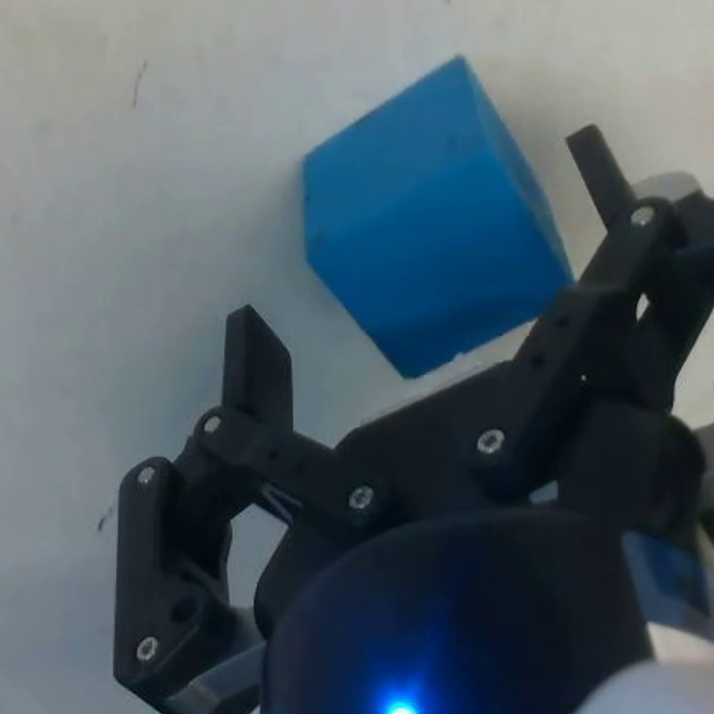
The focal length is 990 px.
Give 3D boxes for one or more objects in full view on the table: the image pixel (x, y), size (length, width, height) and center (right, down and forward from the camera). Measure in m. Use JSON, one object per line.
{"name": "blue cube", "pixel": [426, 218], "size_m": [0.050, 0.048, 0.053], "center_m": [0.020, -0.037, 0.259]}

